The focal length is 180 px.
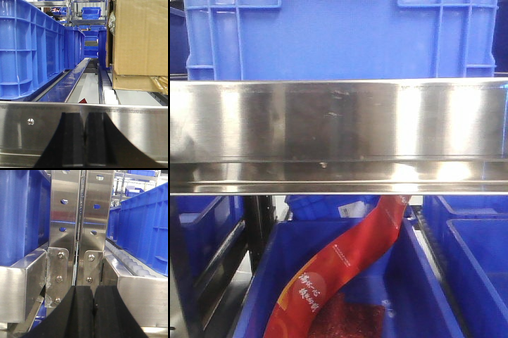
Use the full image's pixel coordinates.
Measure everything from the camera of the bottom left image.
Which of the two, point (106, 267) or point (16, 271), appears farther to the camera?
point (106, 267)

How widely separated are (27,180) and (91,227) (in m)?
0.129

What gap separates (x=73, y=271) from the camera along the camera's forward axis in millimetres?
337

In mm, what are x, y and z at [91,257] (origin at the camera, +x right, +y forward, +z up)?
(14, 338, -7)

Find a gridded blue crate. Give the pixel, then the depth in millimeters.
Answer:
(167, 229), 294 millimeters

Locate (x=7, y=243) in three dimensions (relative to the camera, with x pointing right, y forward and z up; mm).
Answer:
(-95, 227, 14)

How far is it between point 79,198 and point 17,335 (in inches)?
8.85

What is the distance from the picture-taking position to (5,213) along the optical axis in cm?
21.8

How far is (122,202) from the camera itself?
0.575 meters

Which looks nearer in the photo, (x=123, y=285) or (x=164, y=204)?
(x=123, y=285)

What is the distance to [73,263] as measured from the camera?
1.089ft

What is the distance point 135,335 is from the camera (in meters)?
0.067

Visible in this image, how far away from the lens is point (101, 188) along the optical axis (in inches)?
11.67

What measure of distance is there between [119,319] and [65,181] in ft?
0.832

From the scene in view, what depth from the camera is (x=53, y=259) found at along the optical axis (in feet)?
1.060

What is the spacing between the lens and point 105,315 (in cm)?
8.0

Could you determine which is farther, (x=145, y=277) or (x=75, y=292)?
(x=145, y=277)

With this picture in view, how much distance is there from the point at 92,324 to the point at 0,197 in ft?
0.631
